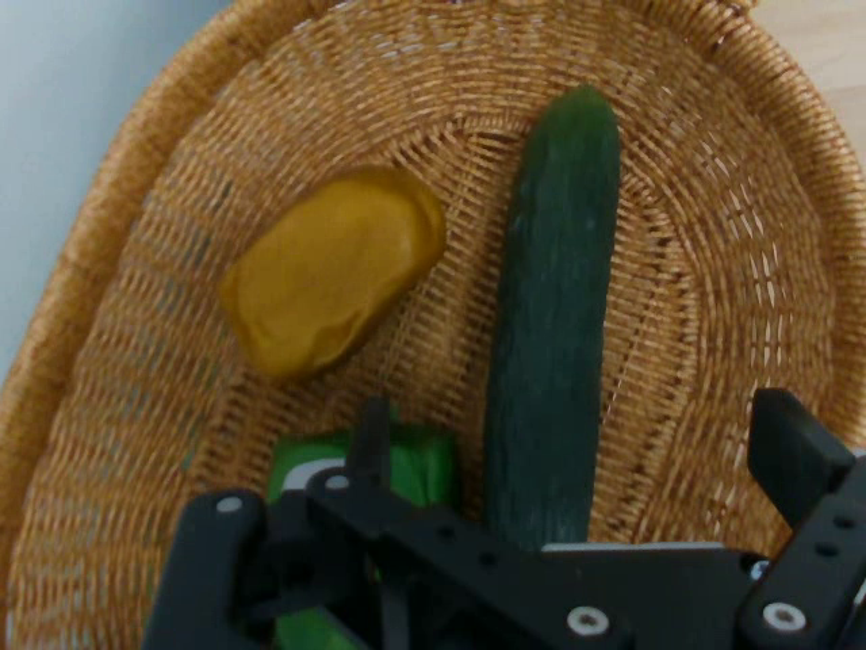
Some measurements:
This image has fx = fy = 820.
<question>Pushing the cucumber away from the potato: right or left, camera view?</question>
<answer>right</answer>
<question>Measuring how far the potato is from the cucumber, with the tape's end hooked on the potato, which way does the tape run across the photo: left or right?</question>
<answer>right</answer>
